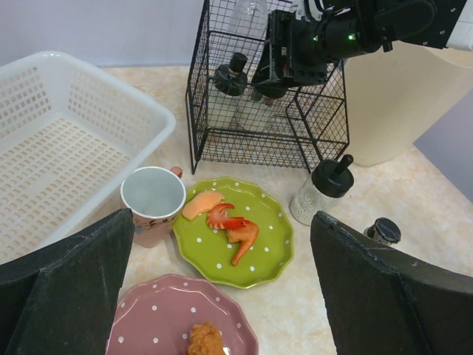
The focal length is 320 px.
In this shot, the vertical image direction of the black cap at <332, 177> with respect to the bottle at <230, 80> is down.
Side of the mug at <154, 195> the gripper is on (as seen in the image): right
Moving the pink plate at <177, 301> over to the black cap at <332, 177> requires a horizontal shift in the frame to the right.
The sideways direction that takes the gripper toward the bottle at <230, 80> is right.
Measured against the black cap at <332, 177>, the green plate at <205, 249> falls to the left in the image.
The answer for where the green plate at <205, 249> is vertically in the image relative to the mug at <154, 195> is down.
